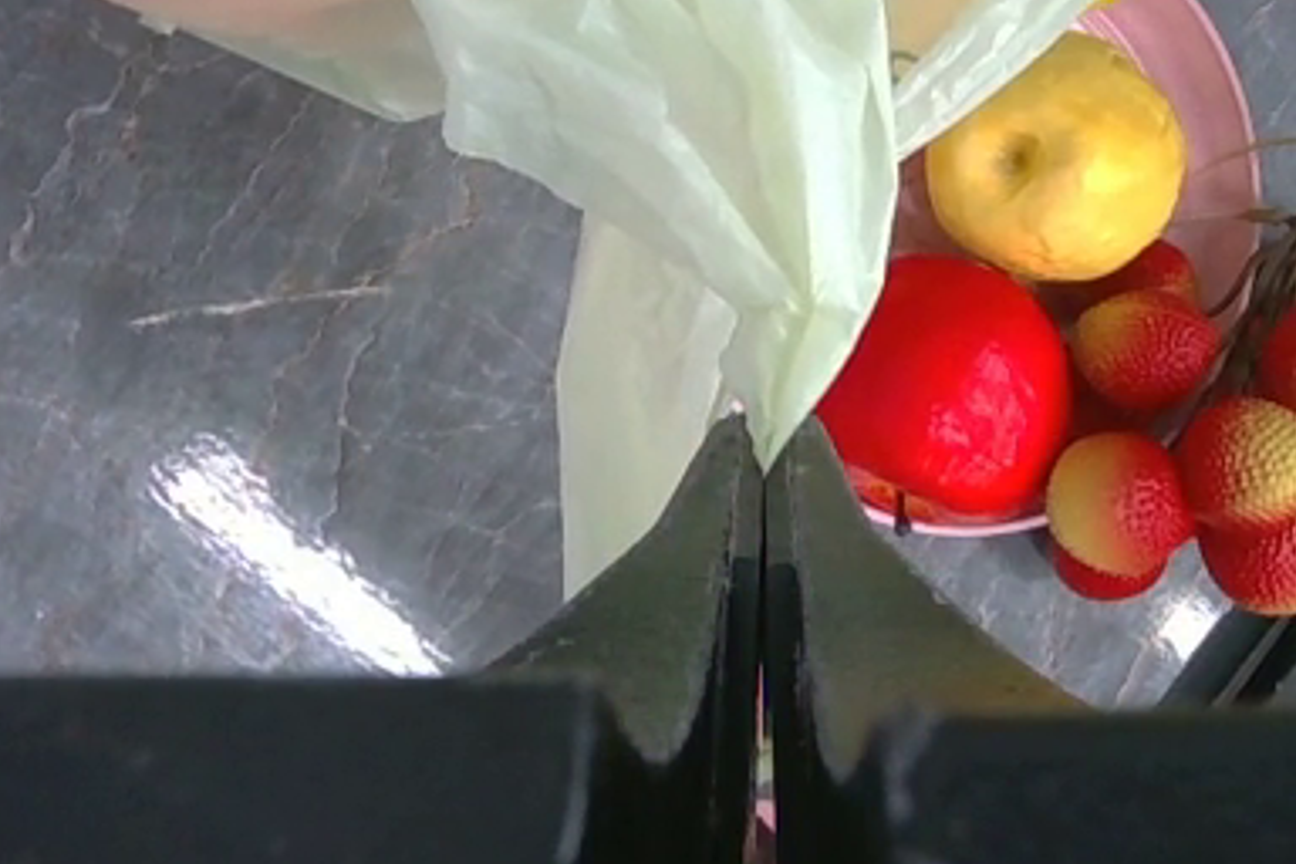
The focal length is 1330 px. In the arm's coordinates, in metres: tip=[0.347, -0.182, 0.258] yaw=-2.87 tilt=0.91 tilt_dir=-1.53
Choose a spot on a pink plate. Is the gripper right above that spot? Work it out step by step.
Pink plate: pixel (1155, 21)
Going straight down, the gripper lands at: (531, 337)
Offset right in the image ≈ 0.199 m
Offset up in the image ≈ 0.101 m
Image right, in the arm's axes = (cos(yaw), sin(yaw)) = (cos(-2.87), sin(-2.87)) = (-0.963, -0.268)
Image up, in the arm's axes = (-sin(yaw), cos(yaw)) = (0.268, -0.963)
Move = offset right * image right + offset up * image up = 0.199 * (-0.963, -0.268) + 0.101 * (0.268, -0.963) = (-0.165, -0.151) m
New position = tip + move = (0.347, -0.182) + (-0.165, -0.151) = (0.182, -0.333) m
Length of the move = sqrt((-0.165)^2 + (-0.151)^2) = 0.224 m
Lined up (within 0.02 m)? 0.224 >= 0.02, so no
